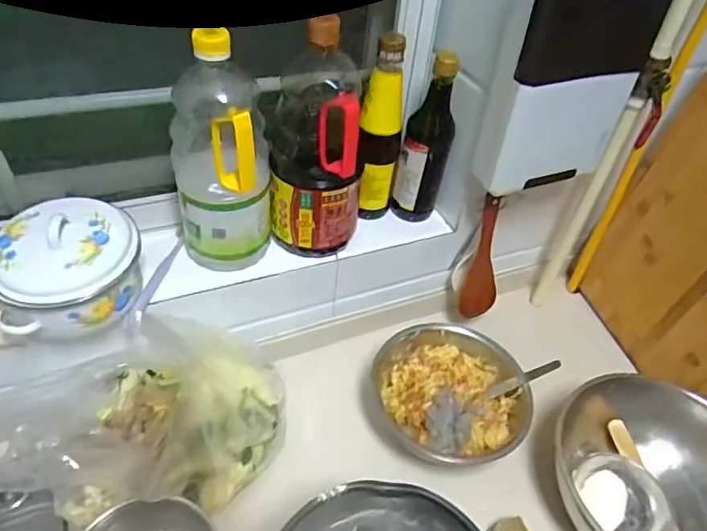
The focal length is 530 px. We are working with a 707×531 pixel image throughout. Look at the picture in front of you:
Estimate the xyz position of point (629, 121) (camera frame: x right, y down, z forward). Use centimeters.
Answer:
(37.5, -19.6, 71.5)

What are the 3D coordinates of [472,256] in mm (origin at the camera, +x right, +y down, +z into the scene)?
(186, -15, 830)

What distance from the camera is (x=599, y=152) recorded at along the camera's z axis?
739 millimetres

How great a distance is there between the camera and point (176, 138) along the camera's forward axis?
0.586 m

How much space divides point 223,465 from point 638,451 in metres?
0.566

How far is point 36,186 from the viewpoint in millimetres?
697

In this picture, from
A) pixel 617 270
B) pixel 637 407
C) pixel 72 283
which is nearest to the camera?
pixel 72 283

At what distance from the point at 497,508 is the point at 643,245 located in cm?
49.3

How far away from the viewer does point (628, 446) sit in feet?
2.451

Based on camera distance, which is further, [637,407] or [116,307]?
[637,407]

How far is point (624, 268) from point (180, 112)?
29.95 inches

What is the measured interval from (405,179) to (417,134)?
70mm

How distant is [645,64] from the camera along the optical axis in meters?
0.653

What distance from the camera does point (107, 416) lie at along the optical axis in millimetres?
648

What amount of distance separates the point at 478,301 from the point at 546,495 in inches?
11.69

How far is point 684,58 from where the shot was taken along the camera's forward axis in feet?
2.296

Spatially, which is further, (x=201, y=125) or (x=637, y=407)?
(x=637, y=407)

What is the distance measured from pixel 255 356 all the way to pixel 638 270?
64.9 cm

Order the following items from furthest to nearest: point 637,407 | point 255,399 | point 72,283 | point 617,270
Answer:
point 617,270 > point 637,407 > point 255,399 > point 72,283

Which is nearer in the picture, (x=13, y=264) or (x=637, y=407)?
(x=13, y=264)

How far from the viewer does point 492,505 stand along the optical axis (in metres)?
0.685

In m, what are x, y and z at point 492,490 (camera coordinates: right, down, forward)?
(0.182, 0.295, 0.693)

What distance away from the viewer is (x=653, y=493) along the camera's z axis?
65.1 cm
